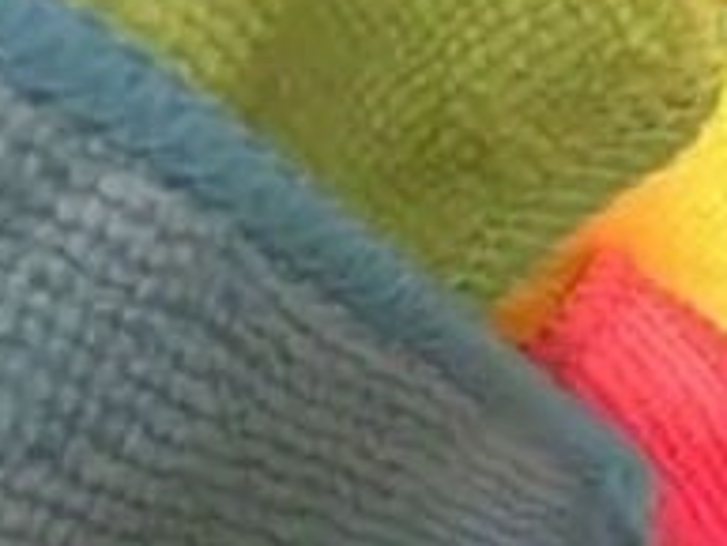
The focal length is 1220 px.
How far does the point at (551, 242) sit from the point at (506, 212) (millimeters)? Answer: 6
The point at (615, 126) — depth (millimeters)? Answer: 90
Please give distance of the point at (615, 126) from the point at (269, 457). (Unit: millimeters) Answer: 35
Estimate, in the real 3D scene, the distance from the point at (118, 216) to the point at (254, 182). (Unit: millimeters) Answer: 8
How much distance separates the camera from the point at (551, 242) (millimeters)? Answer: 99
Report the depth value at the point at (118, 216). (Unit: millimeters) Answer: 70
Say the depth of the point at (480, 295). (Unit: millimeters) Answer: 100
From the camera, how far is the point at (506, 212) (millimeters)? Answer: 95
